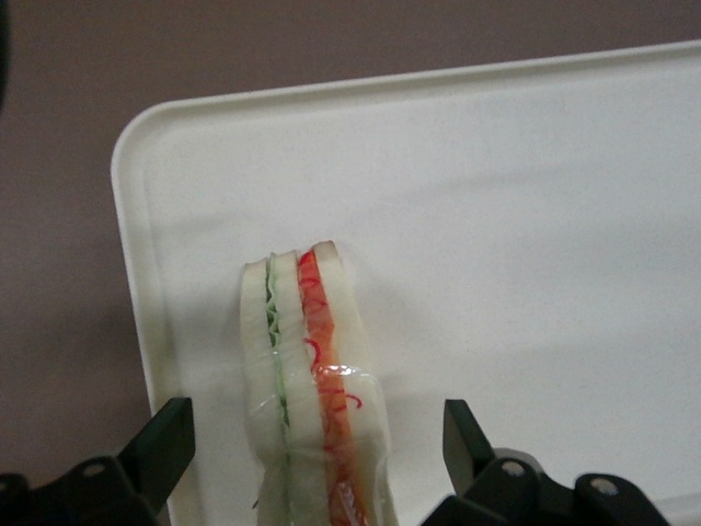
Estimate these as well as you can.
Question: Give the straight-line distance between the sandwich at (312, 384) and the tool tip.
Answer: 0.3 inches

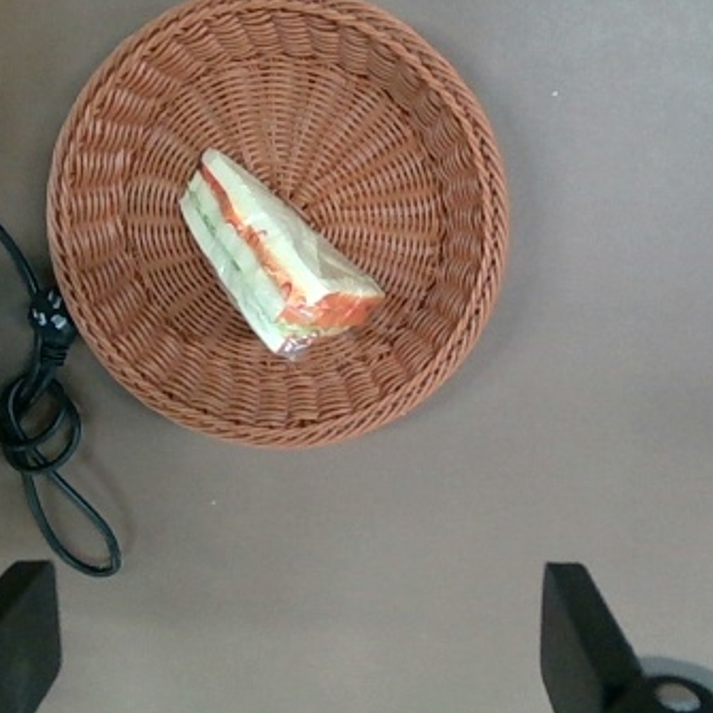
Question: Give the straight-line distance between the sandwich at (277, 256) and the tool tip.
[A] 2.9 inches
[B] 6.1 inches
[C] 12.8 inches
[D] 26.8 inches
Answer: C

